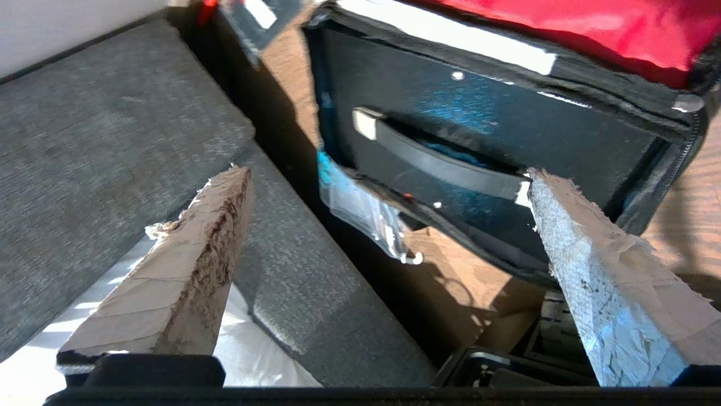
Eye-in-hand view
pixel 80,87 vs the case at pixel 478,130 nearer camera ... case at pixel 478,130
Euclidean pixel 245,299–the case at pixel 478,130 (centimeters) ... 51.8
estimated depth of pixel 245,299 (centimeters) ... 64.2
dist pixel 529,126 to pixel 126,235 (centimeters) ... 54.1
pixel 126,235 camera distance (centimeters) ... 51.9
